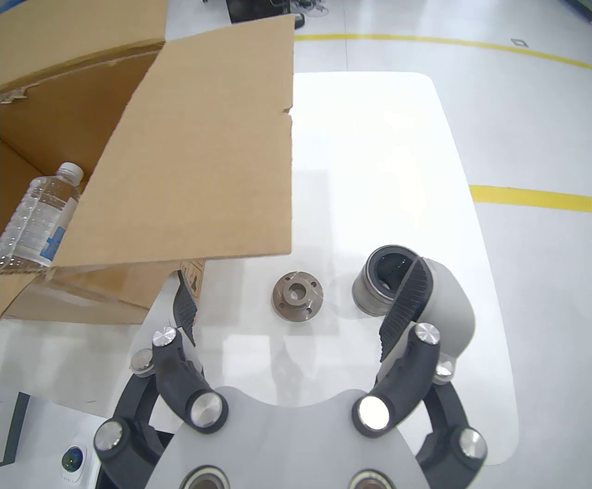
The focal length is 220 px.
farther object (pixel 115,297 | pixel 514,155): pixel 514,155
nearer to lens (pixel 179,423 / pixel 460,88): pixel 179,423
pixel 113,383 camera distance: 23 centimetres
